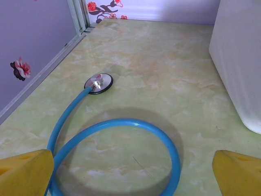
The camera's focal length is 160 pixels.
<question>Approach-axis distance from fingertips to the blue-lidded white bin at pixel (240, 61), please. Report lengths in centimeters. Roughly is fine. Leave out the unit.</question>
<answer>12</answer>
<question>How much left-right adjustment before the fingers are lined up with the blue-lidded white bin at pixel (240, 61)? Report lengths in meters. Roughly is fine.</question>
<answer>0.13 right</answer>
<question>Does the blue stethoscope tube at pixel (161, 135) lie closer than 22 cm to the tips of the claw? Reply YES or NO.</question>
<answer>YES</answer>
